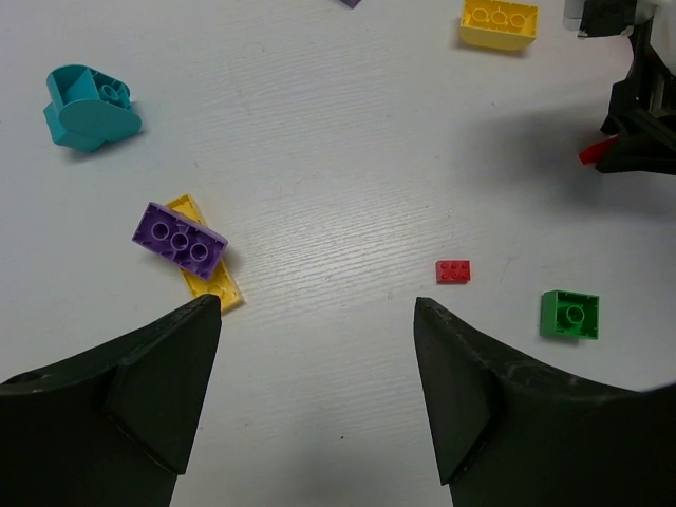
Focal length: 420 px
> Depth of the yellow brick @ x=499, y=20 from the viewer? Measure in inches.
13.8
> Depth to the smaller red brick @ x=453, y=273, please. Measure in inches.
12.4
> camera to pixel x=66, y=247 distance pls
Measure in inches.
13.0
